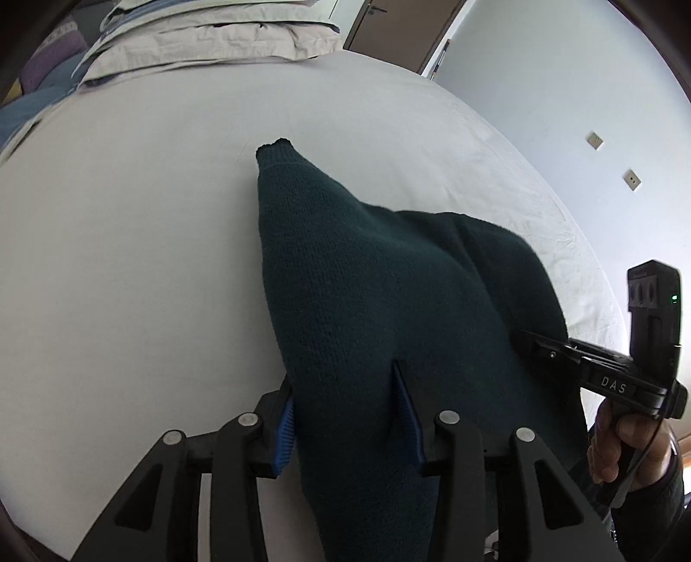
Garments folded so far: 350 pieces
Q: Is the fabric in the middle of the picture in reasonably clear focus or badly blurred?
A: Reasonably clear focus
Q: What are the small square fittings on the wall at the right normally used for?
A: They are normally used for plugging in or switching electrical devices.
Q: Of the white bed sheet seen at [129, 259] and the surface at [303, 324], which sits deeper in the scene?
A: The white bed sheet seen at [129, 259].
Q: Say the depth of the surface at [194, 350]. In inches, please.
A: 5.7 inches.
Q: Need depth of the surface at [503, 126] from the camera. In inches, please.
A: 52.8 inches.
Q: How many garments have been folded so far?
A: 350 pieces
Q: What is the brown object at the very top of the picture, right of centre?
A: It is a door with a handle.
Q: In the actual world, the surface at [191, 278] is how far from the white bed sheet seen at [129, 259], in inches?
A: 2.2 inches.
